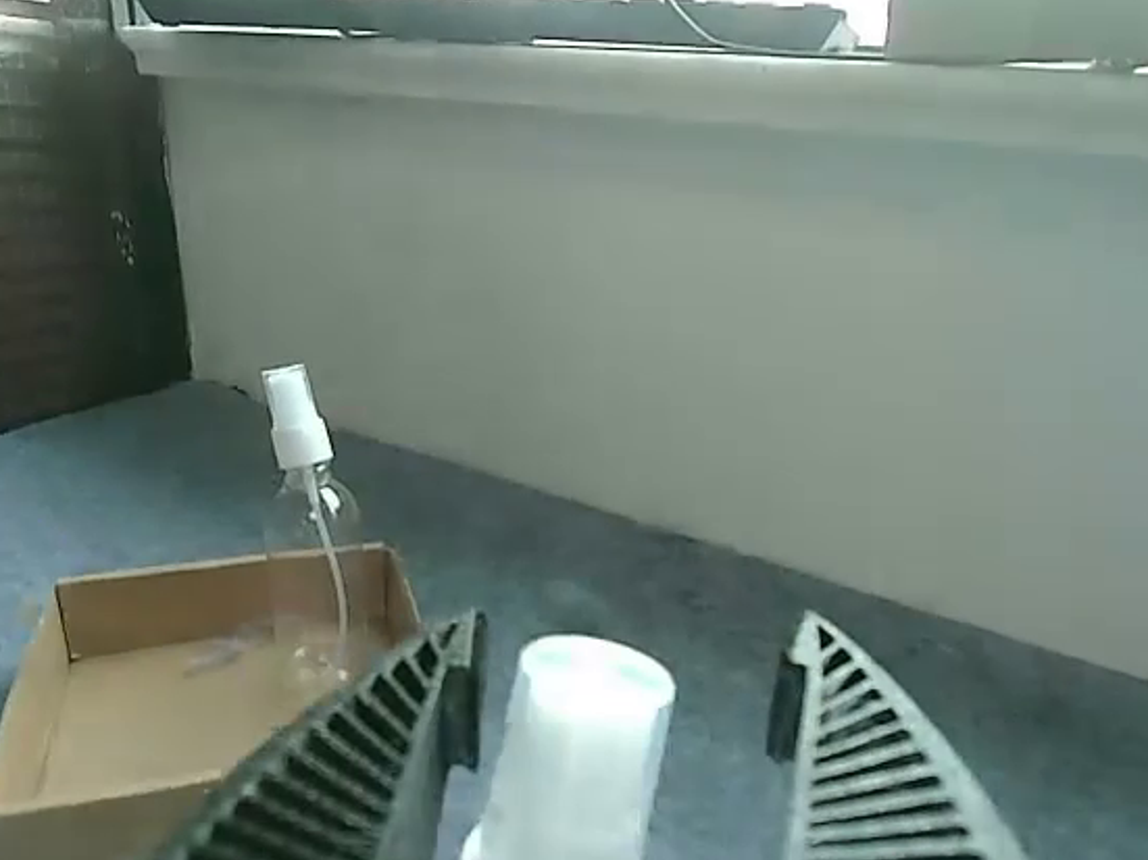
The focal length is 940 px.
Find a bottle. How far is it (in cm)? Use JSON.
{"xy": [313, 523], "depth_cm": 39.8}
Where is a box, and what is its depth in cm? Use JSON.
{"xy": [132, 706], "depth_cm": 41.2}
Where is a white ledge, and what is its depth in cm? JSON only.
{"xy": [1003, 107], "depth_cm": 38.2}
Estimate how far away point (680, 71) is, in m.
0.450
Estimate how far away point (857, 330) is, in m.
0.479
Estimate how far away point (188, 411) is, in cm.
74.0
